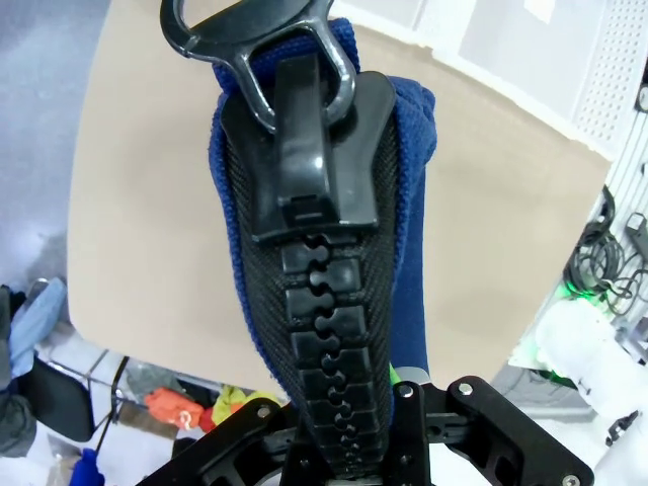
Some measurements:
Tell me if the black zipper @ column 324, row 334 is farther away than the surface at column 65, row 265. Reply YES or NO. NO
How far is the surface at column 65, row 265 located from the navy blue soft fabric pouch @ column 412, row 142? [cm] 169.8 centimeters
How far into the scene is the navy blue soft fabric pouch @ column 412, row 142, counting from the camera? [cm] 8.0 centimeters
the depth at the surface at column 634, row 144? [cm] 49.3 centimeters
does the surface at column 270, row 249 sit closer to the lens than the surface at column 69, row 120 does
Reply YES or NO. YES
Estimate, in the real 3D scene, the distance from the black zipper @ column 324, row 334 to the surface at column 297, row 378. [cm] 1.2 centimeters
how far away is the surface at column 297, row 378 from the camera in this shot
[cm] 6.7 centimeters
